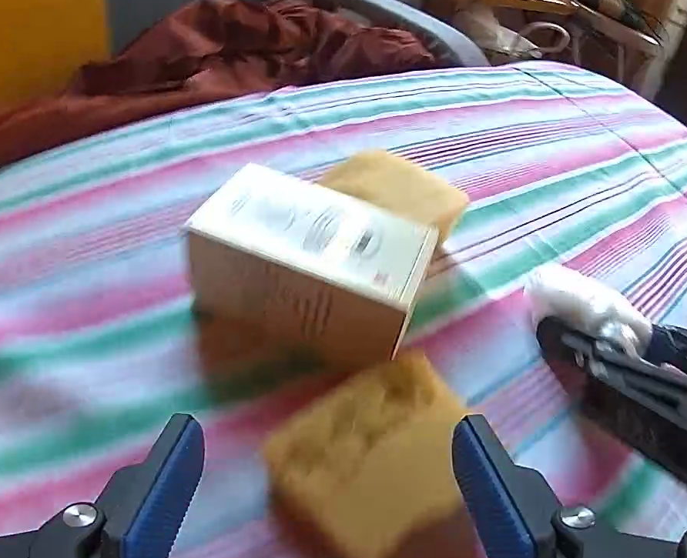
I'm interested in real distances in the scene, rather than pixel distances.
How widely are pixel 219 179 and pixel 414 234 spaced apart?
0.473 ft

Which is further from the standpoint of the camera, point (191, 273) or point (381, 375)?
point (191, 273)

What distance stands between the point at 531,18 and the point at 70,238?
109.1 centimetres

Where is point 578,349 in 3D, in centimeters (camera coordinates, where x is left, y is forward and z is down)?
(-10.3, 18.8, 3.0)

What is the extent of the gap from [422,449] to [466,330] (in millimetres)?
94

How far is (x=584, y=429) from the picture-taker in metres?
0.193

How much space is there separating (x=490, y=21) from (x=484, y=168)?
0.794 metres

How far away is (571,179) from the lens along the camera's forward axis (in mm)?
349

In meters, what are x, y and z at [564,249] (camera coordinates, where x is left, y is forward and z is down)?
(-0.144, 0.284, -0.020)

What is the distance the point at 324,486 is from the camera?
0.138 meters

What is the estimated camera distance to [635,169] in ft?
1.277

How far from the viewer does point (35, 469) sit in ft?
0.470

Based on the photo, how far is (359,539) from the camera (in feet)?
0.410

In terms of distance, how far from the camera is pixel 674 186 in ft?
1.270

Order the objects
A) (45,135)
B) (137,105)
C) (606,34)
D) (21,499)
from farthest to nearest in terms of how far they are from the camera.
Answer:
(606,34), (137,105), (45,135), (21,499)

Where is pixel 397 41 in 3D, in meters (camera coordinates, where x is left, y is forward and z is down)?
(-0.072, 0.568, -0.314)

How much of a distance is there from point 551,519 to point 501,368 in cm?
14.5

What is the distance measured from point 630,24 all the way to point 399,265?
171.0 cm

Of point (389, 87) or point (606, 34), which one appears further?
point (606, 34)

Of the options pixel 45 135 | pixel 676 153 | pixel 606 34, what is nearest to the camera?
pixel 45 135

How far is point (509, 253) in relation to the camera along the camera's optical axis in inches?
10.73

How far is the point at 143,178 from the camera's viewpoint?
0.273 metres

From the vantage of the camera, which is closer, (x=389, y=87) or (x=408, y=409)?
(x=408, y=409)
